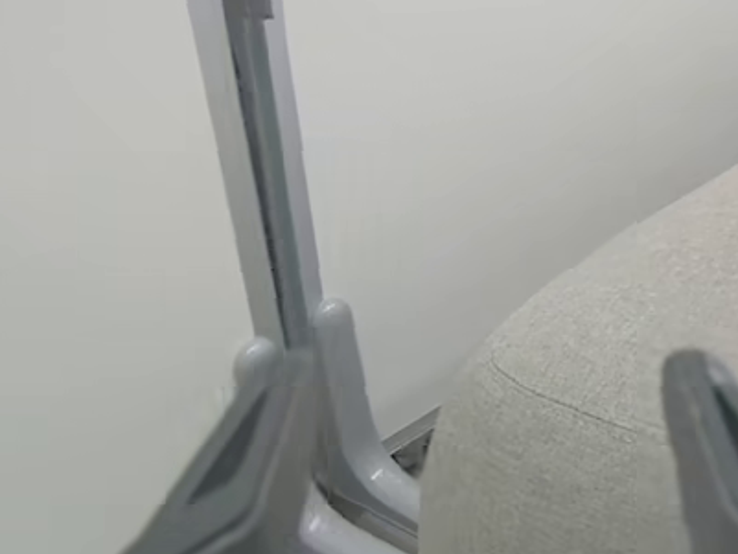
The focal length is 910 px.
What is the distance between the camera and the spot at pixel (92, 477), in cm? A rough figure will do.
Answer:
64
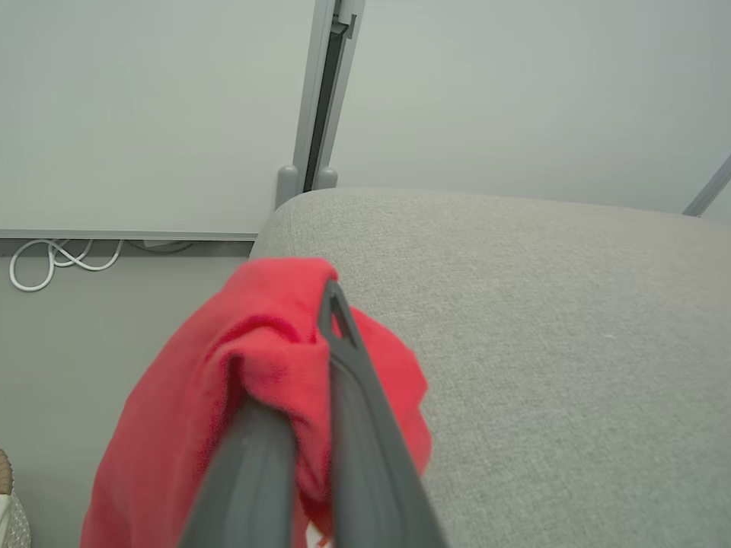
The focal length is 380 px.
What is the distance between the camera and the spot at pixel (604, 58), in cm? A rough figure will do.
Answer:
75
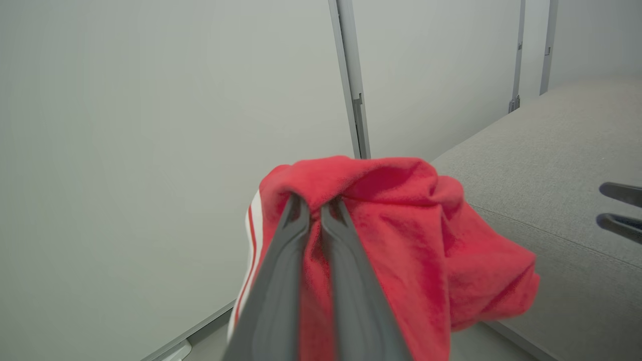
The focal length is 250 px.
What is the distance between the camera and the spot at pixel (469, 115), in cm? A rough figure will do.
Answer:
115
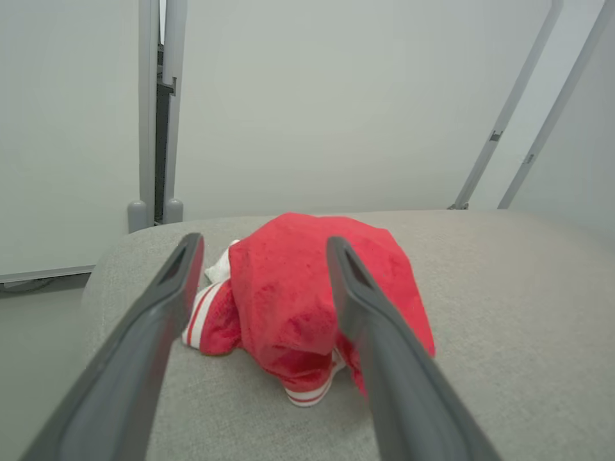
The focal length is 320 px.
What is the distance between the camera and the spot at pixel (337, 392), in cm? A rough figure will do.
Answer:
23
